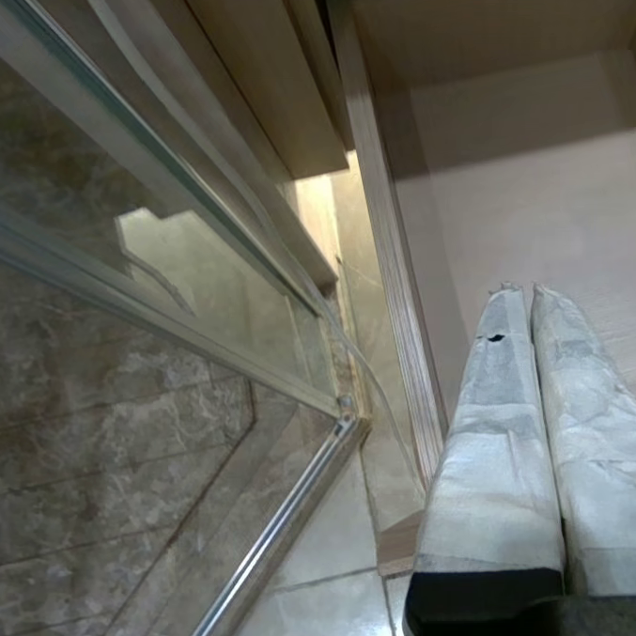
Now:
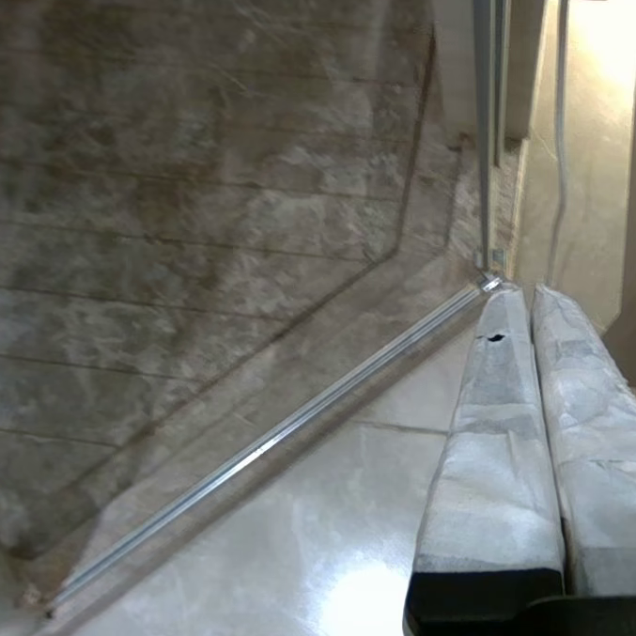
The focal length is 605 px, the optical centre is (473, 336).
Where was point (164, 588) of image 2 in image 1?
out of view
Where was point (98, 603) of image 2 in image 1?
out of view
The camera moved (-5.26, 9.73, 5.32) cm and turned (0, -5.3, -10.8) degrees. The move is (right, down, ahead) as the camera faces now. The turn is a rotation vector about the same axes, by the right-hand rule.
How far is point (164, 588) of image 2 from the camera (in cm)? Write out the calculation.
Same point in image 1: out of view, so can't triangulate
Depth ~ 53.8 cm
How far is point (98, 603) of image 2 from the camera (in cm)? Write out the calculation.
Same point in image 1: out of view, so can't triangulate
Depth ~ 53.3 cm
